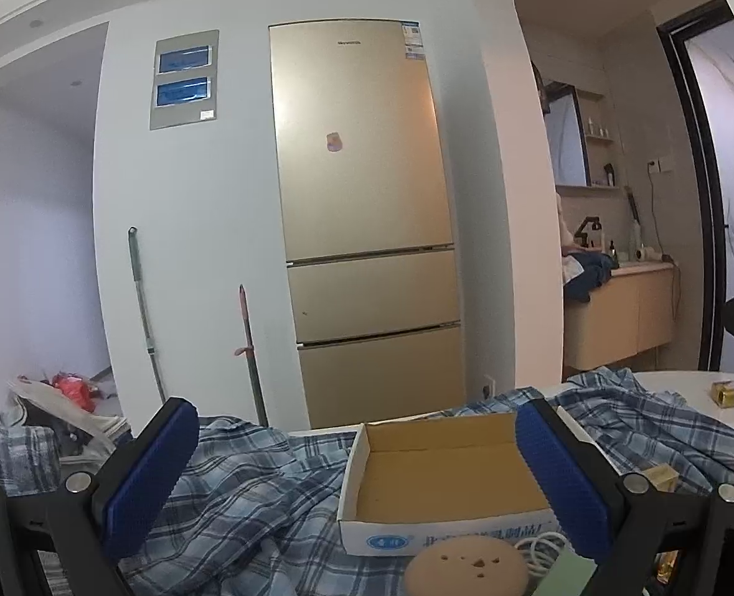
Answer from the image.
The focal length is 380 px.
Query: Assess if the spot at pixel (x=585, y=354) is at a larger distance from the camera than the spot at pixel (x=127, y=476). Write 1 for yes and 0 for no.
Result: 1
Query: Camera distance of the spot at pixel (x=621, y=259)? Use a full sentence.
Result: The spot at pixel (x=621, y=259) appears at a camera distance of 182.9 cm.
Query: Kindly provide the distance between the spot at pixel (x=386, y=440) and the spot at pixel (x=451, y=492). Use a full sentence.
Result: The estimated distance from the spot at pixel (x=451, y=492) to the spot at pixel (x=386, y=440) is 11.5 cm.
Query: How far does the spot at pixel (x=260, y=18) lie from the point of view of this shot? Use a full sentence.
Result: The camera is separated from the spot at pixel (x=260, y=18) by 145.4 cm.
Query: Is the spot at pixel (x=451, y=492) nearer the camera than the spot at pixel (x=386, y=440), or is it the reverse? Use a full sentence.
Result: From the camera's viewpoint, the closer of the spot at pixel (x=451, y=492) and the spot at pixel (x=386, y=440) is the spot at pixel (x=451, y=492).
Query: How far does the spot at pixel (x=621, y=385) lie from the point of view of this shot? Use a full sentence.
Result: The camera sees the spot at pixel (x=621, y=385) at a depth of 46.8 cm.
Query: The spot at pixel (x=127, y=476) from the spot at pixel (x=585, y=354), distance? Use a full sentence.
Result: The distance from the spot at pixel (x=127, y=476) to the spot at pixel (x=585, y=354) is 167.1 cm.
